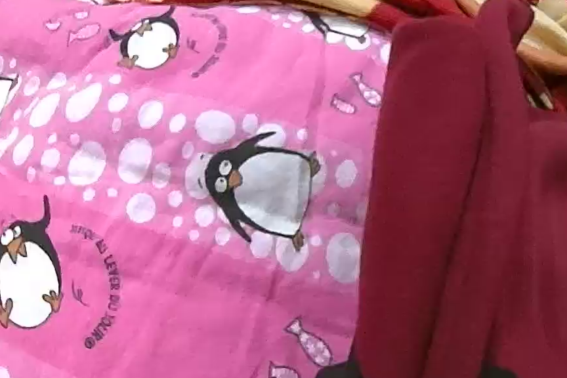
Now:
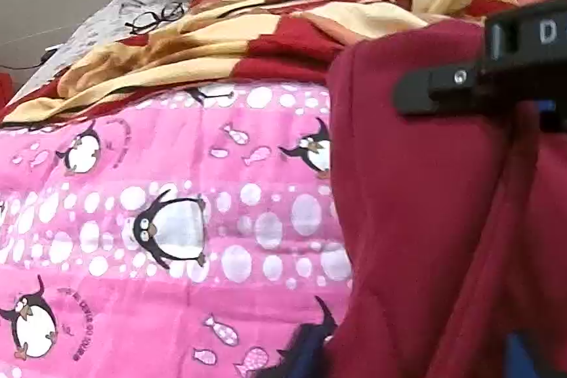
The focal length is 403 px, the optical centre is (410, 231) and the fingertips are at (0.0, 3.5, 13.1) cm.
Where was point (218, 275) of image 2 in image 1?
[319, 269]
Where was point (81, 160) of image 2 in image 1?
[146, 52]
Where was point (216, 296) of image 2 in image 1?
[311, 295]
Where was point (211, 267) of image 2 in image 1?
[311, 255]
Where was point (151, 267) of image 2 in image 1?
[223, 232]
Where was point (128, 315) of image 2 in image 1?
[178, 294]
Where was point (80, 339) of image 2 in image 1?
[99, 314]
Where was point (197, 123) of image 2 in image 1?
[319, 58]
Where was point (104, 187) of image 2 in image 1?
[173, 98]
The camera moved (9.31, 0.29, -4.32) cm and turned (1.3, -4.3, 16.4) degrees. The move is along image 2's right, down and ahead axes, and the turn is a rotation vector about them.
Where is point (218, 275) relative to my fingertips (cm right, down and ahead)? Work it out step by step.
Same point in image 1: (319, 269)
Lens distortion: too large to triangulate
Depth ≈ 21.8 cm
Right of the camera ≈ -11.4 cm
Down from the camera ≈ 2.7 cm
From the fingertips = (right, down, depth) - fingertips = (-11.4, 2.7, 21.8) - (0.0, 3.5, 13.1) = (-11.4, -0.8, 8.7) cm
Would the fingertips close on that exact spot? no
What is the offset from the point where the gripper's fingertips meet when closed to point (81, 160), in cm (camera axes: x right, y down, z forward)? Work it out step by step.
Same point in image 1: (146, 52)
Lens distortion: too large to triangulate
Depth ≈ 21.4 cm
Right of the camera ≈ -23.6 cm
Down from the camera ≈ -5.1 cm
From the fingertips = (right, down, depth) - fingertips = (-23.6, -5.1, 21.4) - (0.0, 3.5, 13.1) = (-23.6, -8.6, 8.3) cm
Would the fingertips close on that exact spot? no
